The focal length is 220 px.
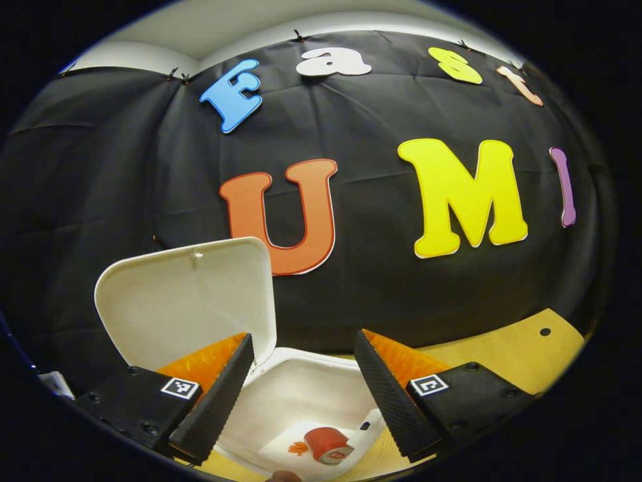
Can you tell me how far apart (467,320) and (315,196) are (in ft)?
1.774

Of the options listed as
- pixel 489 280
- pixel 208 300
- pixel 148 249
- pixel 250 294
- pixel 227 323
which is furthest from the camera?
pixel 148 249

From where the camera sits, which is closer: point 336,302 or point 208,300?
point 208,300

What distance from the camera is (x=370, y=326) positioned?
0.460 meters

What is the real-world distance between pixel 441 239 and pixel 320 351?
43.4 cm

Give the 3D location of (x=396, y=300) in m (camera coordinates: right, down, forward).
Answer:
(0.171, 0.148, 0.439)

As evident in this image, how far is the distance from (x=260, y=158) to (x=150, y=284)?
47.2 centimetres

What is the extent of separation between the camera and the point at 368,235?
440 millimetres

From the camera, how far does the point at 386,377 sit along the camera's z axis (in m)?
0.081

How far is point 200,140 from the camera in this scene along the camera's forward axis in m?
0.519

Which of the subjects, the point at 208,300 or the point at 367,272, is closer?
the point at 208,300

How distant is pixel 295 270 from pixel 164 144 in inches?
25.39

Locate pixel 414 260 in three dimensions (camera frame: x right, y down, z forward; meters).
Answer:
(0.200, 0.045, 0.423)

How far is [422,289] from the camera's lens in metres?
0.426

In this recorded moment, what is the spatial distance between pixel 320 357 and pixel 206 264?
18.8 cm

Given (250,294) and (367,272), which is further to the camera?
(367,272)

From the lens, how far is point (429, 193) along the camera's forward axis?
40.6cm

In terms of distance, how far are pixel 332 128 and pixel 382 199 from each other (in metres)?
0.231

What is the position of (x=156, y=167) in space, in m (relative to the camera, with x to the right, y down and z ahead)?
(-0.525, -0.276, 0.503)

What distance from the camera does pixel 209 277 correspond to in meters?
0.151

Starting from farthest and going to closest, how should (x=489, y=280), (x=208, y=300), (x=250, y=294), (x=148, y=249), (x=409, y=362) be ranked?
(x=148, y=249)
(x=489, y=280)
(x=250, y=294)
(x=208, y=300)
(x=409, y=362)

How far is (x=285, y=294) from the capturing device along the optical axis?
482 millimetres

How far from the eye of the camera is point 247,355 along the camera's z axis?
118 millimetres
